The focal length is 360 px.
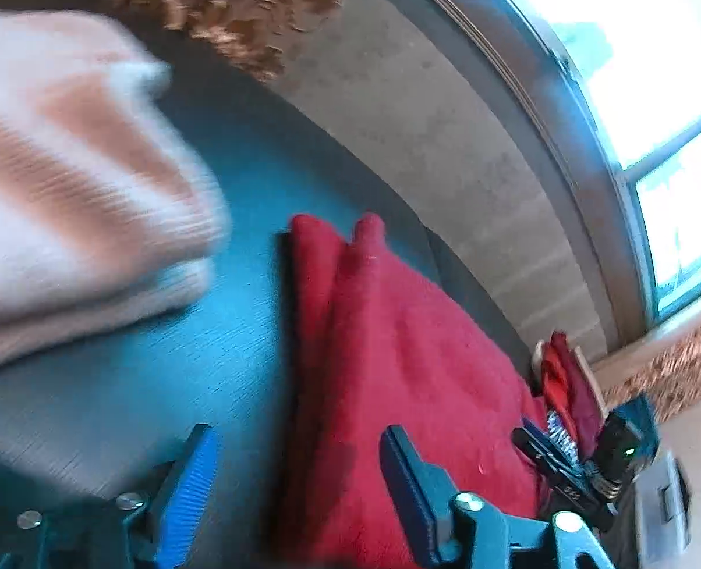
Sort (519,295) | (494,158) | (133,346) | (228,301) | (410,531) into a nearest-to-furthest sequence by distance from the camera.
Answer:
(410,531), (133,346), (228,301), (494,158), (519,295)

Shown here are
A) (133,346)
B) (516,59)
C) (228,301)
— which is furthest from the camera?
(516,59)

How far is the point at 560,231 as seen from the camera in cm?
82.6

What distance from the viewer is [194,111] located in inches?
11.52

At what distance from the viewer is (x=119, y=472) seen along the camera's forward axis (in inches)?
4.29

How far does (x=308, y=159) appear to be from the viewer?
41.2cm

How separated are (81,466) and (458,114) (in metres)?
0.769

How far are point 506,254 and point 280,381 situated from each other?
0.829 metres

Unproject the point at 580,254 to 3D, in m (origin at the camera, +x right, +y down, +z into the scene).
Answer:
(0.653, -0.106, 0.871)

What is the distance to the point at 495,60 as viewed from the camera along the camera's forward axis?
0.565 m

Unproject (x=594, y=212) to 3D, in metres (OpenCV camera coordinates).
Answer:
(0.647, -0.209, 0.780)

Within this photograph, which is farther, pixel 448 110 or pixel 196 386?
pixel 448 110

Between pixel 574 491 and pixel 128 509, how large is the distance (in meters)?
0.451

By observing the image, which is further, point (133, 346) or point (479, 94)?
point (479, 94)

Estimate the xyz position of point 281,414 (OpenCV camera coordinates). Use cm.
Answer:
(-3.8, 7.4, 19.2)

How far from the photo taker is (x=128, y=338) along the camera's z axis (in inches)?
5.75

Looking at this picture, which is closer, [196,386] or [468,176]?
[196,386]

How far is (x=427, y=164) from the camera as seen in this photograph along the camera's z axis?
734 mm

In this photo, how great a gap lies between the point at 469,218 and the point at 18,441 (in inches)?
34.20

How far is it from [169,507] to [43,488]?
7.8 centimetres

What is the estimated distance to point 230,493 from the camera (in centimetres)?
14.2

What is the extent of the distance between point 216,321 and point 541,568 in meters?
0.190

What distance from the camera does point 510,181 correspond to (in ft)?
2.453
